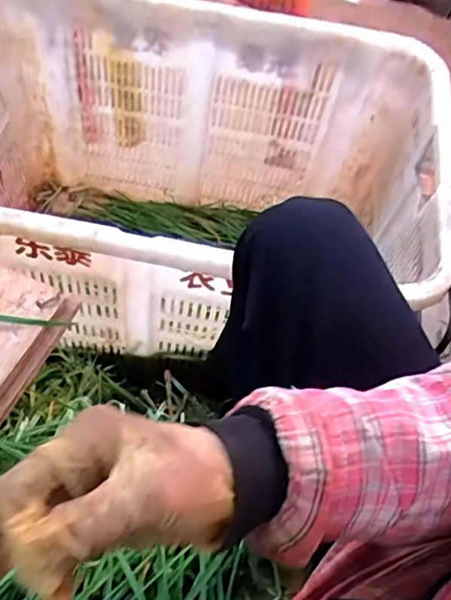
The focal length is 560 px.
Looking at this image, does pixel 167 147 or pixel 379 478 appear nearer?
pixel 379 478

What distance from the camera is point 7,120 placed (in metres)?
0.925

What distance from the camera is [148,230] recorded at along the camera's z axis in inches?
40.20

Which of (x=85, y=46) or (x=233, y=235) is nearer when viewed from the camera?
(x=85, y=46)

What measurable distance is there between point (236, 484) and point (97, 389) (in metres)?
0.415

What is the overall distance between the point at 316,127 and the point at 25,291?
64.2 centimetres

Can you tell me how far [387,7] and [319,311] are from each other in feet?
5.217

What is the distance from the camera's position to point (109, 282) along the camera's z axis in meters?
0.651

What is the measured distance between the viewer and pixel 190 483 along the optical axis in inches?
8.86

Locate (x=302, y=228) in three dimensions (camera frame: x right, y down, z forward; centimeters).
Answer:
(5.9, -5.4, 45.6)

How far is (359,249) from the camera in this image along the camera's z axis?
1.503 feet

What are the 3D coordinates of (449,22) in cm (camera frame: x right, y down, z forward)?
(57.0, -70.5, 160.0)

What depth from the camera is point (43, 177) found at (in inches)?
42.12

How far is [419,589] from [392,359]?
0.218 meters

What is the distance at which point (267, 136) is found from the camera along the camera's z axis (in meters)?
0.970

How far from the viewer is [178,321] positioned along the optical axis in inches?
27.69

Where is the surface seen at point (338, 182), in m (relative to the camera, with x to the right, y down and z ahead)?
(0.192, -0.197, 1.014)

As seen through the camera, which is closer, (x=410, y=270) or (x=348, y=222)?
(x=348, y=222)

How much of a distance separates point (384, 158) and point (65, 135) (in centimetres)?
53.9

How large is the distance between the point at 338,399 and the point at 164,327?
44.3 cm

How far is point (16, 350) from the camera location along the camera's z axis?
0.440 m

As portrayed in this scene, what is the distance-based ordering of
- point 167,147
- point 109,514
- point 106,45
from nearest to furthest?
point 109,514 → point 106,45 → point 167,147

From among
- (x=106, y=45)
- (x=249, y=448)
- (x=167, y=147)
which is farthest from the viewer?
(x=167, y=147)
